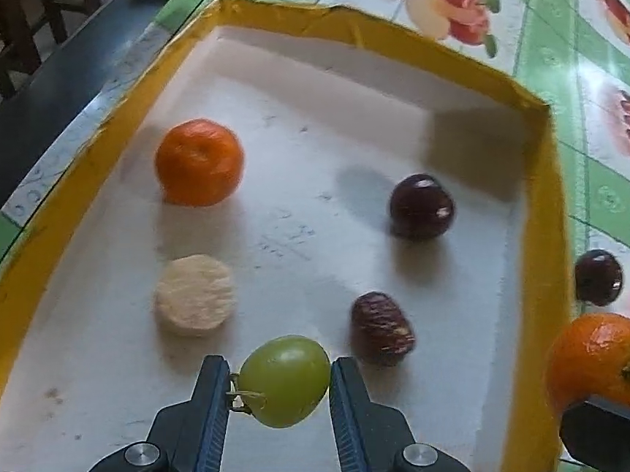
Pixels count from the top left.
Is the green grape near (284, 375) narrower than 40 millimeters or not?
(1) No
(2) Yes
2
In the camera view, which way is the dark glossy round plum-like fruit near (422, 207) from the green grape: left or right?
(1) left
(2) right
2
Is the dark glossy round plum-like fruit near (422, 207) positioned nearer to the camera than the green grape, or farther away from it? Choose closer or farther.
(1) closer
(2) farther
2
